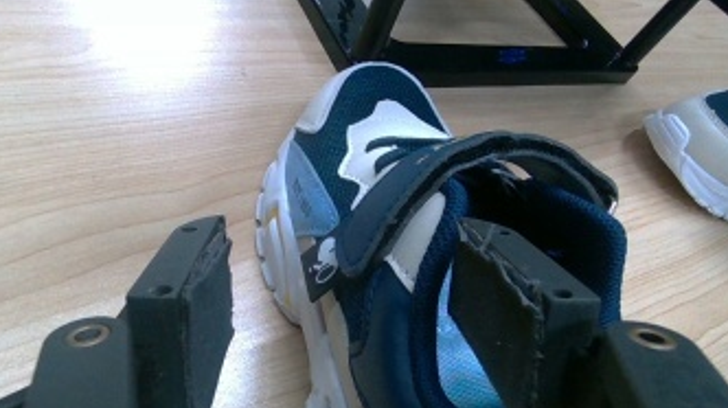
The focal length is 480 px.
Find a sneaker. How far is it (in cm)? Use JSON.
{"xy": [713, 132], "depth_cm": 29.5}
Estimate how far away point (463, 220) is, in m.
0.102
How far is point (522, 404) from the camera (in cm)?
8.0
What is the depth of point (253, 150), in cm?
23.1
